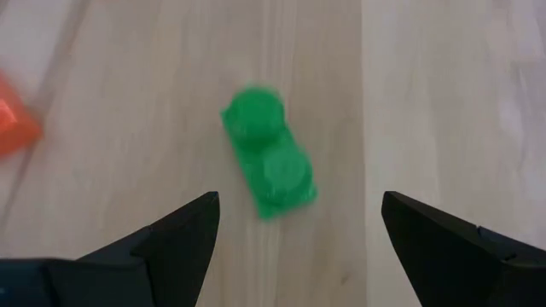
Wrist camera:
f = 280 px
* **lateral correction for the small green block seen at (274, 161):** left
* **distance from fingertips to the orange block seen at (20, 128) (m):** 0.15
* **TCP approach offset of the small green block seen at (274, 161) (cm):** 2
